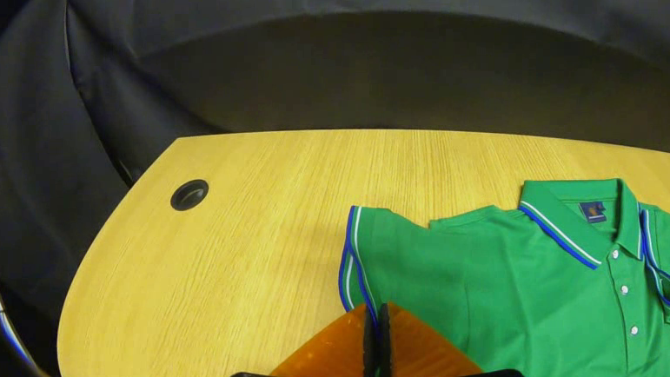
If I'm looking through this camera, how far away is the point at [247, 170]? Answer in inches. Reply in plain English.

The distance between the lens and the point at [247, 170] is 12.6 in.

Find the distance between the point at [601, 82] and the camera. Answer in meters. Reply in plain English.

The point at [601, 82] is at a depth of 0.196 m.

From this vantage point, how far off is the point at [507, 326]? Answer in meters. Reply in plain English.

The distance from the camera to the point at [507, 326] is 0.140 m.

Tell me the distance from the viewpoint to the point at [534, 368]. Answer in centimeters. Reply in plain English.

Looking through the camera, the point at [534, 368] is about 10.9 cm away.

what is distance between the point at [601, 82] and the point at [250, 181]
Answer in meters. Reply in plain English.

The point at [601, 82] and the point at [250, 181] sit about 0.453 m from each other.

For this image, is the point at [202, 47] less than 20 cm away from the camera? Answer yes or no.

no

